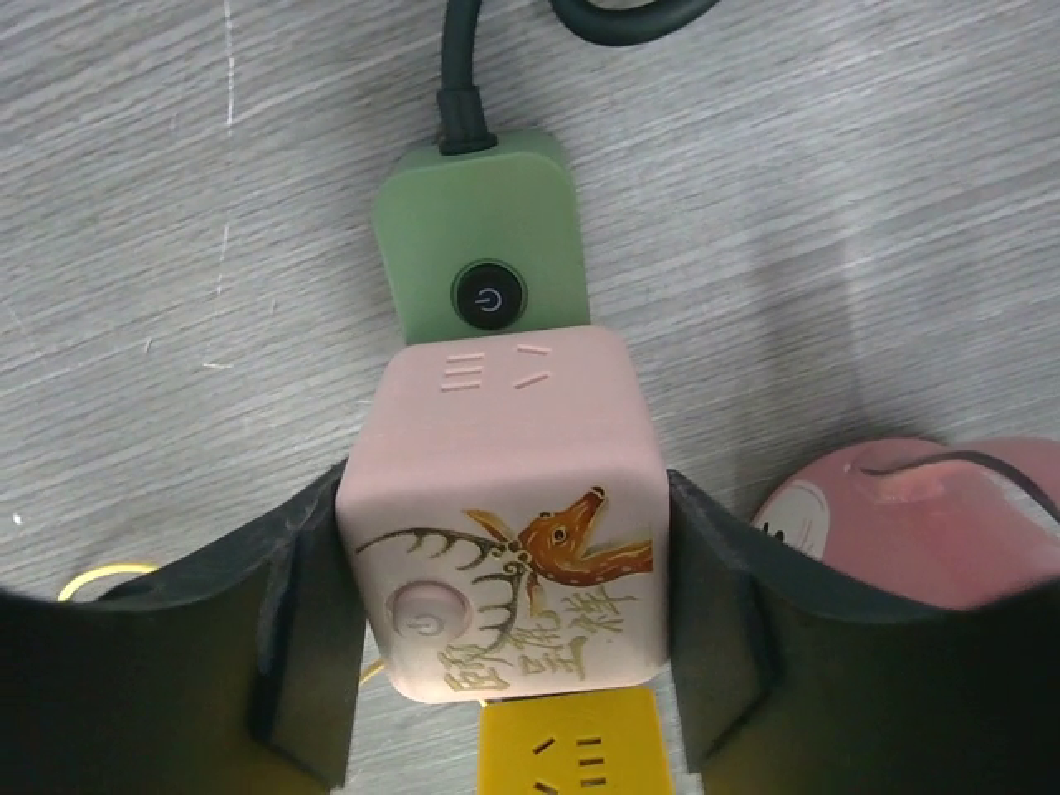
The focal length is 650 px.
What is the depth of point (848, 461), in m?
0.20
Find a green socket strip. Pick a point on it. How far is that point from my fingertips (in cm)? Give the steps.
Where the fingertips would meet: at (520, 475), depth ≈ 14.9 cm
Green socket strip: at (476, 231), depth ≈ 14.3 cm
Ahead = object depth - fingertip depth = 14.3 - 14.9 = -0.6 cm
Right of the fingertips ≈ -1.0 cm
Down from the fingertips ≈ -5.4 cm
Distance = √(ahead² + right² + down²) = √((-0.6)² + (-1.0)² + (-5.4)²) = 5.5 cm
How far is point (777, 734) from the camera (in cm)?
7.5
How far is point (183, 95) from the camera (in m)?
0.15
